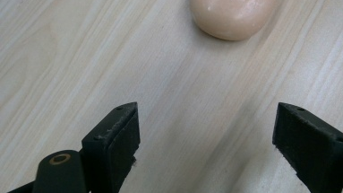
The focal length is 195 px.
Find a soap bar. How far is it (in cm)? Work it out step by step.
Location: (233, 15)
Edges: (193, 17), (268, 17)
Size in pixels = 268 − 193 = 75 px
Physical size ≈ 4.7 cm
Depth = focal length × physical size ÷ size in pixels = 195 × 4.7 ÷ 75 = 12.2 cm
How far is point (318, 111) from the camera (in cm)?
12.6
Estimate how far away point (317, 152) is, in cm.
6.9
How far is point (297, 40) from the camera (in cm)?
13.4
